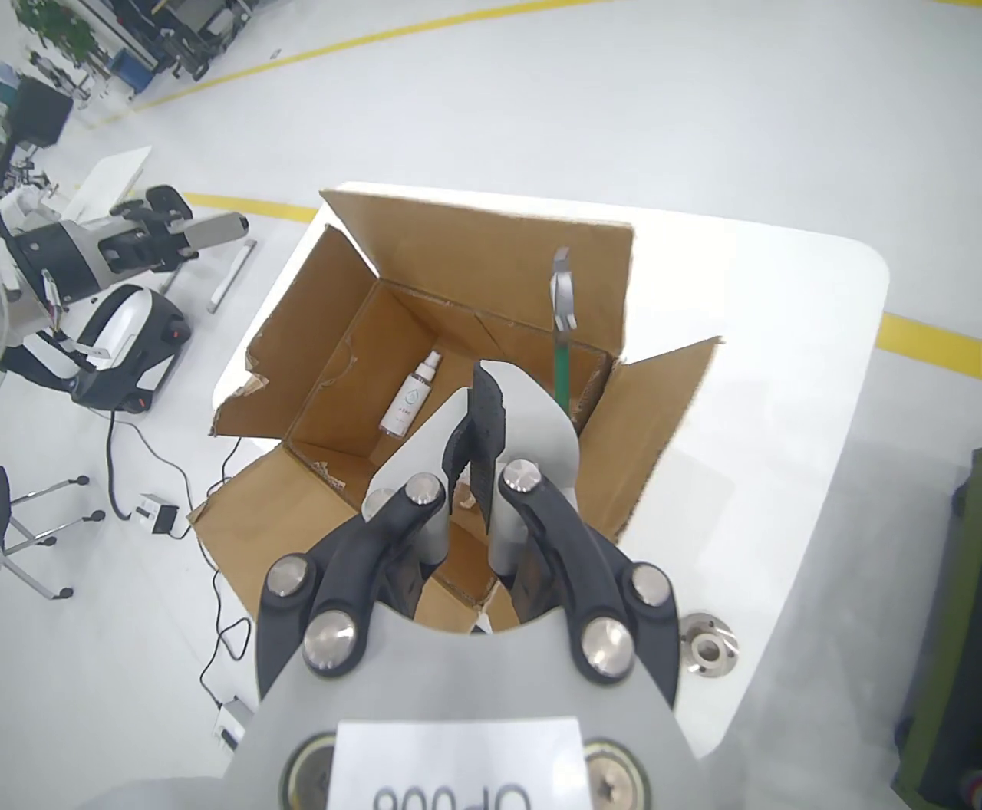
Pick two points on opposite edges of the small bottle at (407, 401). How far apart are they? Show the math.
Actual size ≈ 13.8 cm
Edges: (389, 434), (438, 351)
Size in the image = √((438 - 389)² + (434 - 351)²) = 96 px
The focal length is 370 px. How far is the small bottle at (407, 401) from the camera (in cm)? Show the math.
Distance from the camera = focal length · actual size / size in the image = 370 · 13.8 / 96 = 53.2 cm
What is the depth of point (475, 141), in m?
1.610
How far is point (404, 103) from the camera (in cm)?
192.6
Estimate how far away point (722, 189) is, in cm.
110.3
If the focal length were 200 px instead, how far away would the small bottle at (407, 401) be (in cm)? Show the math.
Distance from the camera = focal length · actual size / size in the image = 200 · 13.8 / 96 = 28.8 cm
